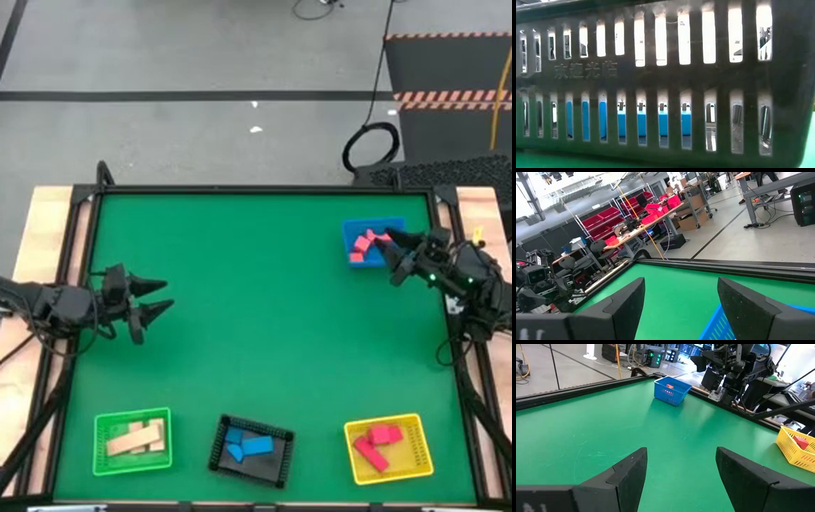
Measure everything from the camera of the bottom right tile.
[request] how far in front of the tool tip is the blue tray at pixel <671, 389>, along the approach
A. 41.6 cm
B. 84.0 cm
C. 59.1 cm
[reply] A
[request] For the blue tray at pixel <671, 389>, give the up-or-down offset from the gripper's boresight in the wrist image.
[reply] 0.7 cm up.
